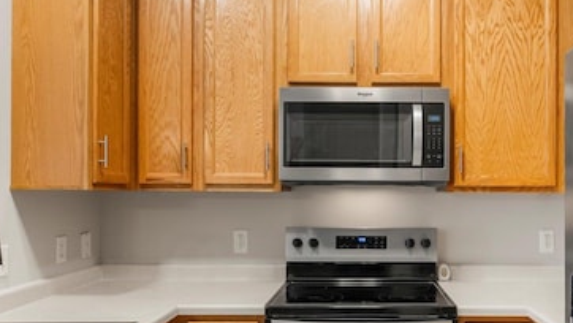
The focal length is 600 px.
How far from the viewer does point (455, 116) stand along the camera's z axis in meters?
2.51

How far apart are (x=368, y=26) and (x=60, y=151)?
4.29ft

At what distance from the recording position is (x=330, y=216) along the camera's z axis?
2893 millimetres

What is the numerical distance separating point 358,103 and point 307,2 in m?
0.50

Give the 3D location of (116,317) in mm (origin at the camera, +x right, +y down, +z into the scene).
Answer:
(-562, 523, 2090)

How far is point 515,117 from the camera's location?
98.1 inches

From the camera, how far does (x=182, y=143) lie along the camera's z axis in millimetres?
2673

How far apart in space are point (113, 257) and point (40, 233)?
1.90 ft

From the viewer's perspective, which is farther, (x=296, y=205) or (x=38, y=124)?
(x=296, y=205)

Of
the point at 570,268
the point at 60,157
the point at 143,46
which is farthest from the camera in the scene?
the point at 143,46

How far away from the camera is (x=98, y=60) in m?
2.37

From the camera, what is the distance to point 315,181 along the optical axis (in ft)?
8.27

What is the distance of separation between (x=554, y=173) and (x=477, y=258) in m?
0.59

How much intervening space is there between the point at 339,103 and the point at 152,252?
1.21 metres

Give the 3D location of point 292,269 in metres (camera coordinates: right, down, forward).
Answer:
(0.03, 0.50, 2.81)

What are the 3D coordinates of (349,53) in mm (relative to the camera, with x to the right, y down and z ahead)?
(271, -463, 2593)

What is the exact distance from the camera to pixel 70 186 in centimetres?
230

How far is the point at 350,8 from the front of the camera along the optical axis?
261 centimetres

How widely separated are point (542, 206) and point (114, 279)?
2.08m

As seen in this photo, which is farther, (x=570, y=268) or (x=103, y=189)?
(x=103, y=189)

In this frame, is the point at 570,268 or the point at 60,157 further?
the point at 60,157

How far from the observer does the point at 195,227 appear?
3.01 m

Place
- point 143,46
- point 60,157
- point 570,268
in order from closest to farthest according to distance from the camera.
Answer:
1. point 570,268
2. point 60,157
3. point 143,46
